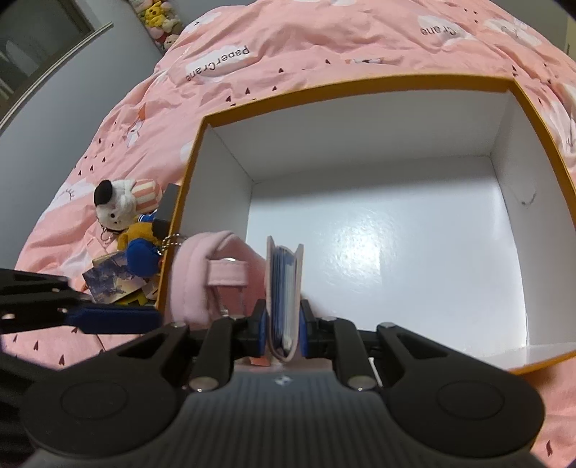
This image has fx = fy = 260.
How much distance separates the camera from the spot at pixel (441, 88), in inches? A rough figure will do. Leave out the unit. 7
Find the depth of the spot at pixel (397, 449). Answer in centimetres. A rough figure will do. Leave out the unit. 3
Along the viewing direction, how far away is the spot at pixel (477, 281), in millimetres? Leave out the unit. 204
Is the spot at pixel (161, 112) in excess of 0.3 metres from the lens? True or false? True.
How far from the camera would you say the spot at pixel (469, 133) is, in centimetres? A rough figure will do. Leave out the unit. 21
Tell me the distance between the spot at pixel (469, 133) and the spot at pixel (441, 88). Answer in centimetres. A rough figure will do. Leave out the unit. 7
